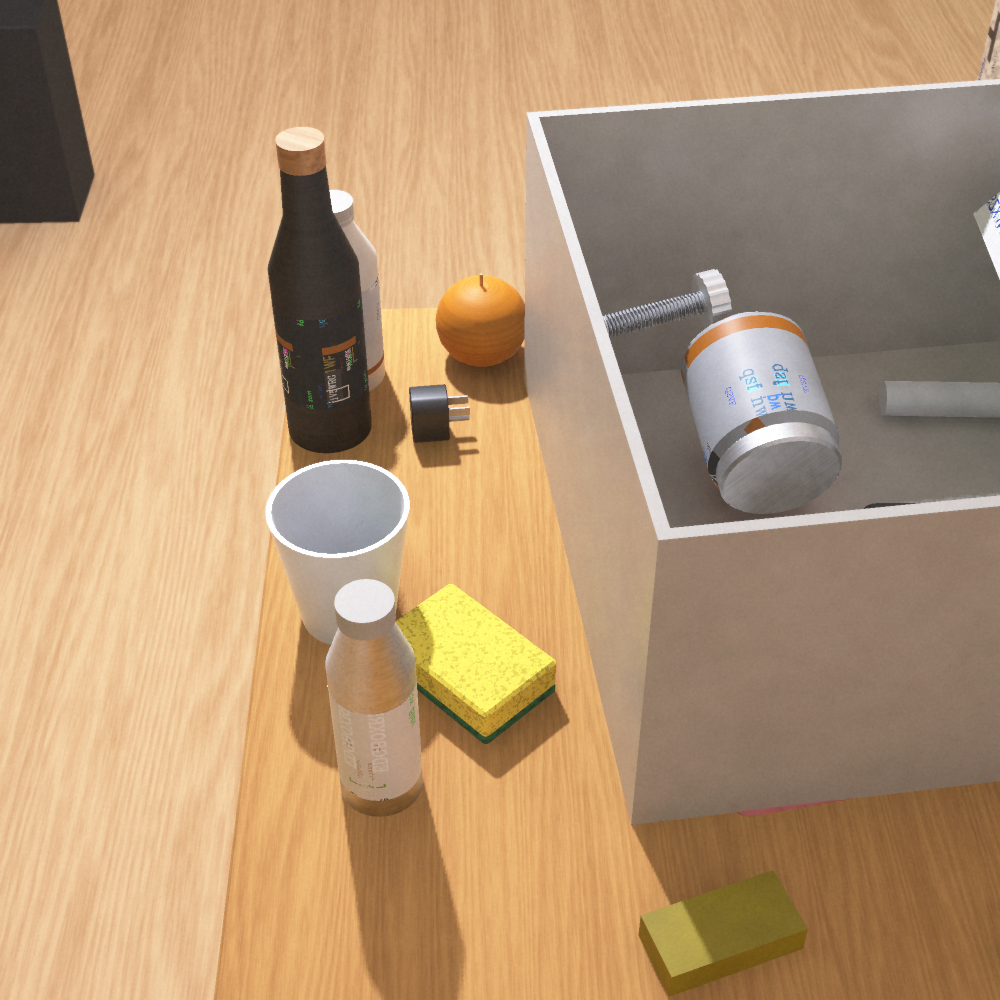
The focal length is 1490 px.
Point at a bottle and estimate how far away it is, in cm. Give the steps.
Position in the image: (317, 305)
Endpoints: (271, 294), (360, 285)
Apparent size = √((360 - 271)² + (294 - 285)²) = 89 px
Real size ≈ 5.9 cm
Distance = focal length × real size / apparent size = 1490 × 5.9 / 89 = 98.8 cm
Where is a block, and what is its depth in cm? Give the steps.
Position in the image: (721, 932)
Endpoints: (650, 957), (794, 906)
Apparent size = √((794 - 650)² + (957 - 906)²) = 153 px
Real size ≈ 7.9 cm
Distance = focal length × real size / apparent size = 1490 × 7.9 / 153 = 76.9 cm
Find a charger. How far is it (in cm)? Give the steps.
Position in the image: (434, 412)
Endpoints: (410, 414), (469, 410)
Apparent size = √((469 - 410)² + (414 - 410)²) = 59 px
Real size ≈ 4.2 cm
Distance = focal length × real size / apparent size = 1490 × 4.2 / 59 = 106.1 cm
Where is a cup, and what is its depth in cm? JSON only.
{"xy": [337, 525], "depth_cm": 93.6}
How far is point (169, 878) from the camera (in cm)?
187.8
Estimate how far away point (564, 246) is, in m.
0.863
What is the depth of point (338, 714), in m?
0.780
